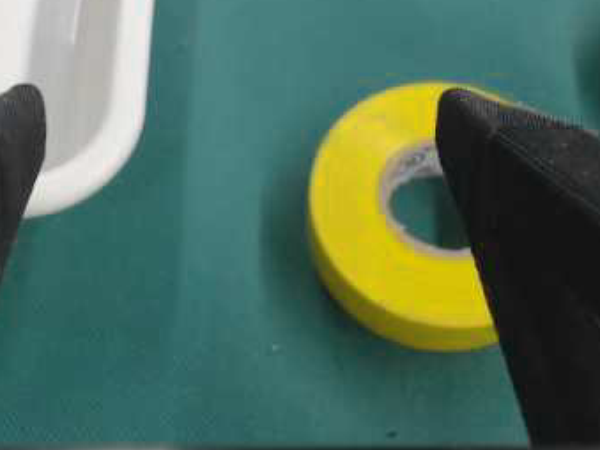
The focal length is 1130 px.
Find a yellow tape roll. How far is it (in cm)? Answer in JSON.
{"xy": [415, 293], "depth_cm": 29.3}
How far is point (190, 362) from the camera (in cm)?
30.4
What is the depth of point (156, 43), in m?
0.359
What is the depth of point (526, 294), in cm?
13.6
